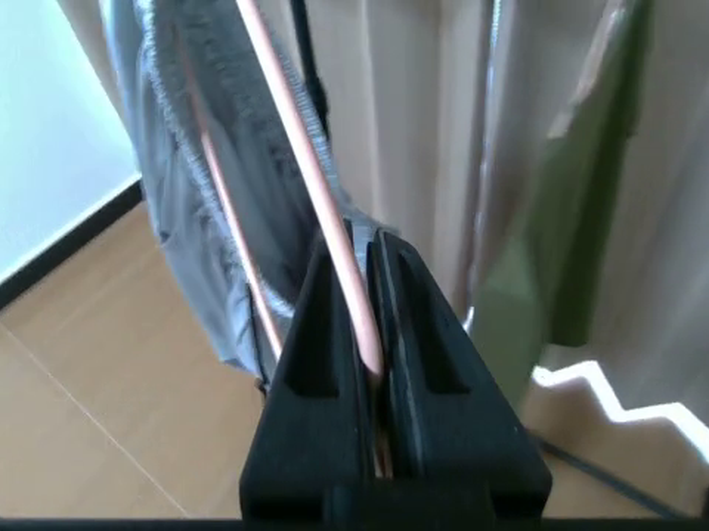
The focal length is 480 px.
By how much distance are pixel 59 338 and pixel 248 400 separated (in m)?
0.676

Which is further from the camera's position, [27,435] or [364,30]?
[27,435]

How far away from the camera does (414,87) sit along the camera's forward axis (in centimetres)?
73.3

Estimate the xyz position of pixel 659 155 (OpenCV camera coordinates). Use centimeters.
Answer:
(41.0, -14.8, 66.7)

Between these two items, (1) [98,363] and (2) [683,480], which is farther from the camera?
(1) [98,363]

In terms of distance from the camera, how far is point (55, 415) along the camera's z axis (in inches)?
50.19

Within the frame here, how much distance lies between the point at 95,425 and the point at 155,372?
0.667ft

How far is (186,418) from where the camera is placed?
121.5 centimetres

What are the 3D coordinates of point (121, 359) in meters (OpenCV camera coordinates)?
(-0.674, 0.271, 1.344)

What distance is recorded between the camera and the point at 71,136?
1703 millimetres

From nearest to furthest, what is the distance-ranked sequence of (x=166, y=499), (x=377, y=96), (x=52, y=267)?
(x=377, y=96)
(x=166, y=499)
(x=52, y=267)

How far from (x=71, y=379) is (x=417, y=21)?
4.289 ft

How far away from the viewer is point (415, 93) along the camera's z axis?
2.428 ft

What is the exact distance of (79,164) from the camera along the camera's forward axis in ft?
5.792

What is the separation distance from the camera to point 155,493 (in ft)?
3.641

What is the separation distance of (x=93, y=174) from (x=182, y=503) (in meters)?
1.330

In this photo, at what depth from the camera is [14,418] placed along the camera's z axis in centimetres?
128.9

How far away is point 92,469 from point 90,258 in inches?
28.58

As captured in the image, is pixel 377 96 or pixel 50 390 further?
pixel 50 390

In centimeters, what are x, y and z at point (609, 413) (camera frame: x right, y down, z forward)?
(54.1, 31.7, 104.9)

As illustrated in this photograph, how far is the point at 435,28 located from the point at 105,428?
1222 millimetres

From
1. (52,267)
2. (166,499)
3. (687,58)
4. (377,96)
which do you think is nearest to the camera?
(687,58)

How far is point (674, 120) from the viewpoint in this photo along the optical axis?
0.621m
